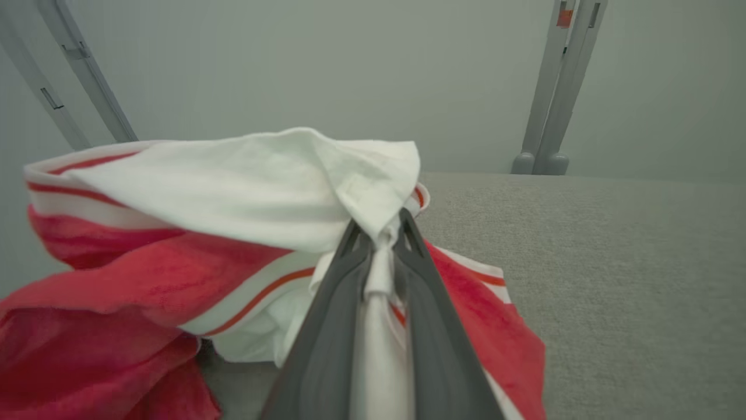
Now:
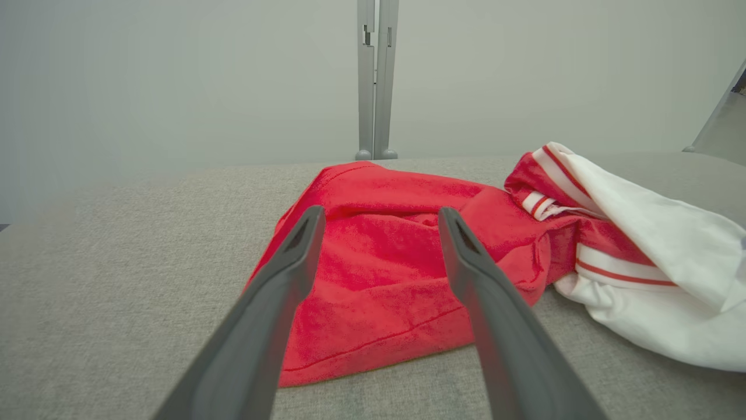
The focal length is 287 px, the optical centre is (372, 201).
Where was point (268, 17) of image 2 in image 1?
out of view
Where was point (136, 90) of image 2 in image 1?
[297, 83]
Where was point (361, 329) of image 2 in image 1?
out of view
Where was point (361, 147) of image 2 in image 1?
[524, 149]
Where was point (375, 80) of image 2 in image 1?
[558, 72]
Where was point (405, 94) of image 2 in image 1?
[595, 90]
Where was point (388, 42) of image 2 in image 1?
[590, 22]
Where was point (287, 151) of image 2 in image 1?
[432, 151]
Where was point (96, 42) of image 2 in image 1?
[267, 35]
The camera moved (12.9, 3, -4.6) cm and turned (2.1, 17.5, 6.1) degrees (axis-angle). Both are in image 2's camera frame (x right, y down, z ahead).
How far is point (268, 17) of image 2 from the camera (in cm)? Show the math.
In image 1: out of view, so can't triangulate
Depth ≈ 51.9 cm
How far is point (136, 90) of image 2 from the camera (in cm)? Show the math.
In image 1: (297, 83)
Lens distortion: too large to triangulate
Depth ≈ 55.6 cm
